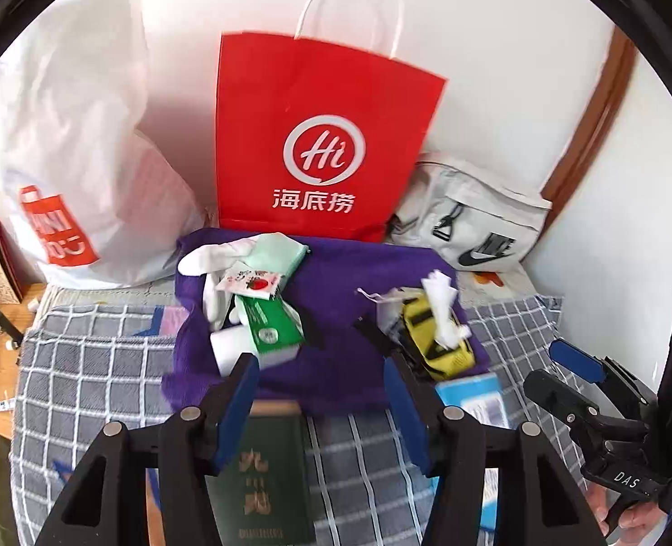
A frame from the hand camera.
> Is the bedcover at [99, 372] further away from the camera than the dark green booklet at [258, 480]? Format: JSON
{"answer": true}
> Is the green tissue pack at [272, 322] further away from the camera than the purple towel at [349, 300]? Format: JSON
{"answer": false}
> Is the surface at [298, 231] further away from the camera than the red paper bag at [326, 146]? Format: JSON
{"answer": true}
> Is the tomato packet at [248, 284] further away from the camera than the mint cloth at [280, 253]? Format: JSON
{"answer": false}
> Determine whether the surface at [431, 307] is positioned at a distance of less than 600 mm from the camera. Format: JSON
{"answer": true}
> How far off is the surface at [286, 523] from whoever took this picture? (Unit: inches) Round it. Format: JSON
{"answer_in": 5}
